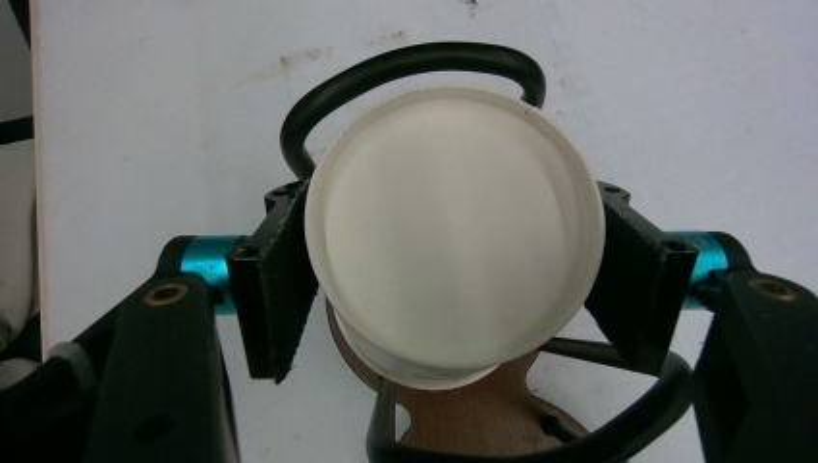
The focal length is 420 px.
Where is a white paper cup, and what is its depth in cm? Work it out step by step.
Location: (456, 226)
Edges: (328, 295), (582, 159)
Apparent size = √((582 - 328)² + (295 - 159)²) = 288 px
Actual size ≈ 5.2 cm
Distance = focal length × actual size / apparent size = 420 × 5.2 / 288 = 7.6 cm
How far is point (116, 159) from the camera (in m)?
0.227
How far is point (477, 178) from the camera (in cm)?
7.8
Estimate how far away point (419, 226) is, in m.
0.075
